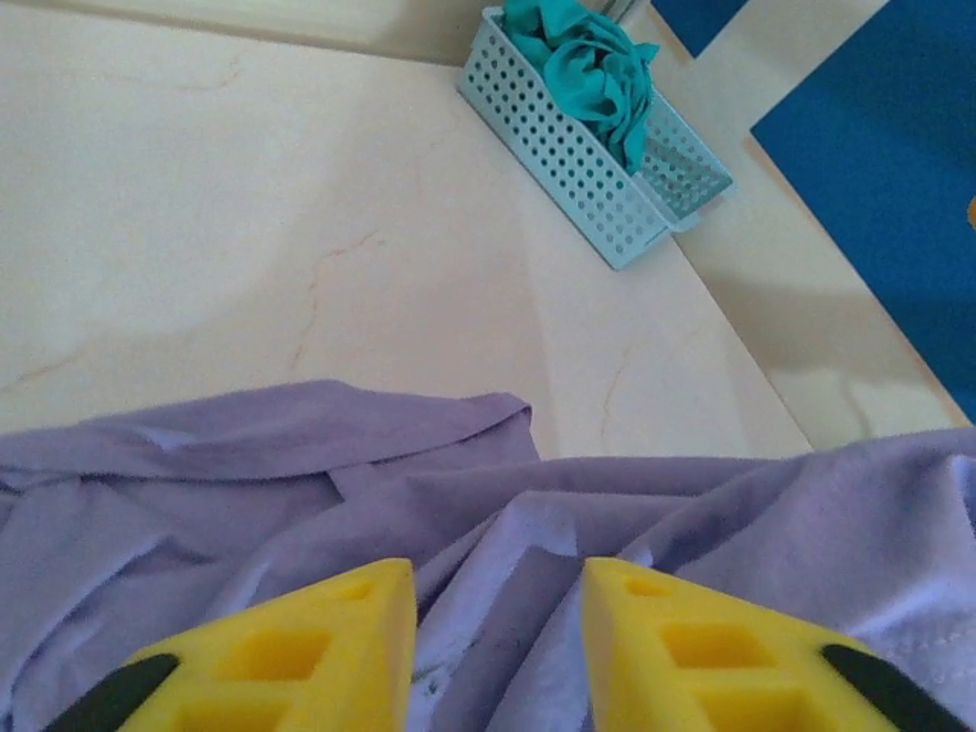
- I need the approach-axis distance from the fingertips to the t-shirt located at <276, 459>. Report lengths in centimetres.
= 20.7
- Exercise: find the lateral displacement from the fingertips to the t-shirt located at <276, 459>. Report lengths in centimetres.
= left by 12.1
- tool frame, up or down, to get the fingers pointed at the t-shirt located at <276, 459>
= down
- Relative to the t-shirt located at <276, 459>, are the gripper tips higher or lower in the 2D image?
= lower
